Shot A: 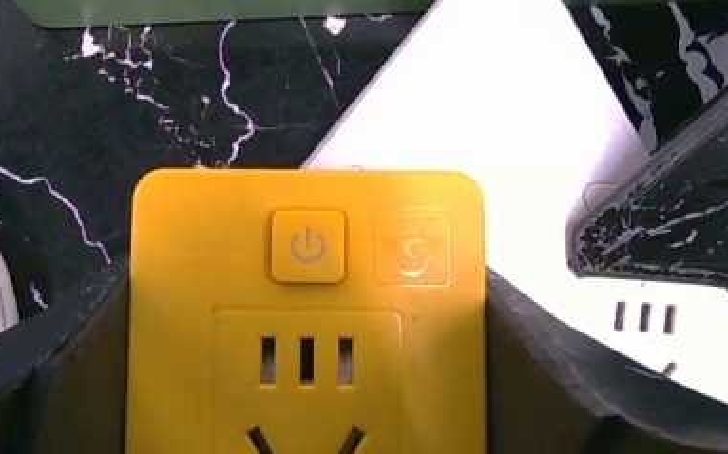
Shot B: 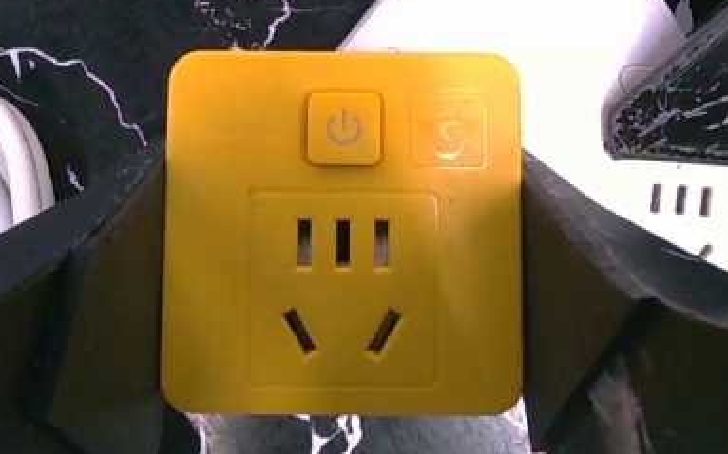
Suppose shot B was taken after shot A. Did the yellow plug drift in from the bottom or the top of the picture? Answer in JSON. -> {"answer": "the bottom"}
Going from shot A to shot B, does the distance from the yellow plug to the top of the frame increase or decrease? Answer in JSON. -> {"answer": "decrease"}
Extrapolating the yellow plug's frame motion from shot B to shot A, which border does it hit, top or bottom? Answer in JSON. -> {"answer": "bottom"}
